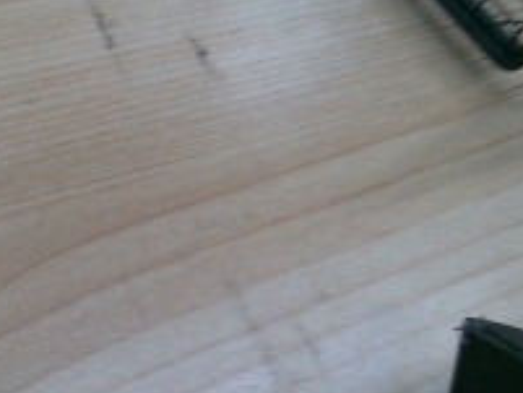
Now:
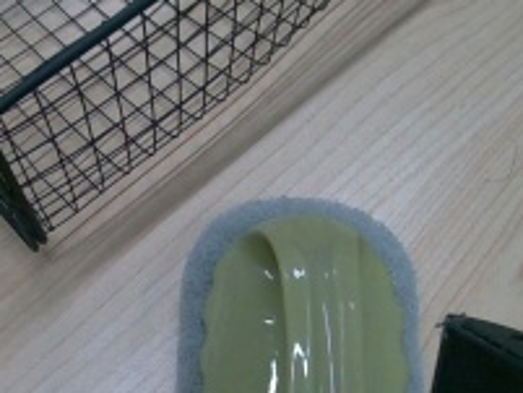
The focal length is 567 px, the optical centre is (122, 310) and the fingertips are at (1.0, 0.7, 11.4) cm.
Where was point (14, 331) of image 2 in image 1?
[437, 179]
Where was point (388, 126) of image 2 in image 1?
out of view
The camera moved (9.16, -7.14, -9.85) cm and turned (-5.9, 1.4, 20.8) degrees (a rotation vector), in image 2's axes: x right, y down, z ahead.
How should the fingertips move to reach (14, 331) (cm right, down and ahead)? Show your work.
Same point in image 1: (437, 179)
Lens distortion: small
Without the rotation = (437, 179) rotated by (5.9, -1.4, -20.8) degrees = (352, 14)
Parallax in x = 352 - 14 = 338 px
Pixels from centre = 352 - 122 = 230 px
Depth = (focal length * move right - pixels from centre * move ahead) / parallax = (567 * 9.16 - 230 * (-9.85)) / 338 = (5193.72 - (-2265.5)) / 338 = 7459.22 / 338 = 22.1 cm
Right of the camera = (x - centre x) * depth / focal length = (14 - 122) * 22.1 / 567 = -4.2 cm
Down from the camera = (y - centre y) * depth / focal length = (331 - 310) * 22.1 / 567 = 0.8 cm
Offset = (right, down, depth) - fingertips = (-4.2, 0.8, 22.1) - (1.0, 0.7, 11.4) = (-5.2, 0.1, 10.7) cm
Between the fingers? no
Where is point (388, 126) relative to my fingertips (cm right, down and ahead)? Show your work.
Same point in image 1: out of view, so can't triangulate
Estimated depth ~ 23.2 cm
Right of the camera = (x - centre x) * depth / focal length = (388 - 122) * 23.2 / 567 = 10.9 cm
Down from the camera = (y - centre y) * depth / focal length = (126 - 310) * 23.2 / 567 = -7.5 cm
Offset = (right, down, depth) - fingertips = (10.9, -7.5, 23.2) - (1.0, 0.7, 11.4) = (9.9, -8.2, 11.8) cm
Between the fingers? no
